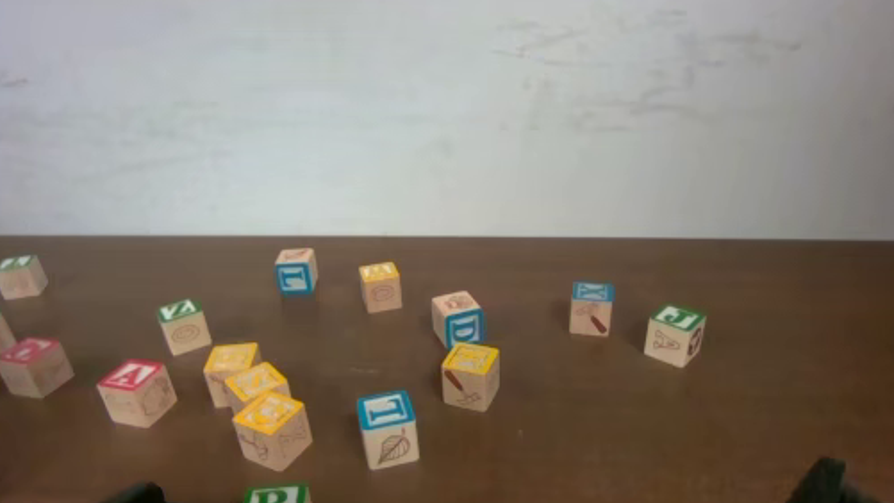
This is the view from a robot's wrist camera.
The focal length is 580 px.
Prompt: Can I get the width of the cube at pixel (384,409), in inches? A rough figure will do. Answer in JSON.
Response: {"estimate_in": 1}

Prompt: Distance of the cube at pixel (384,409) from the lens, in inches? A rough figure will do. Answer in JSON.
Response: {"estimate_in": 13}

